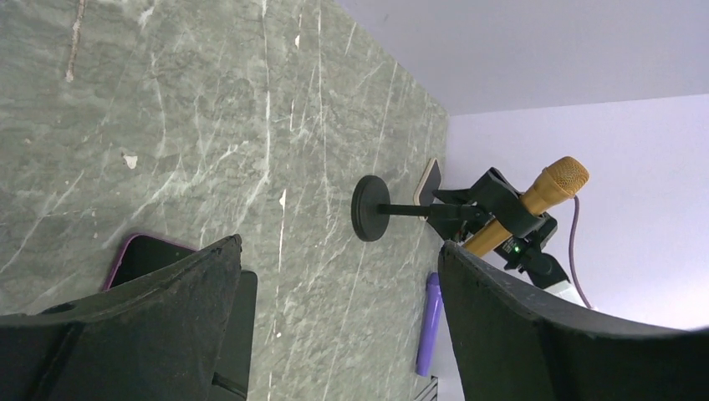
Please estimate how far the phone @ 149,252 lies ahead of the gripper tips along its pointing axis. 6.7 centimeters
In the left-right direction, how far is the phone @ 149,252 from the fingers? left: 15.7 centimeters
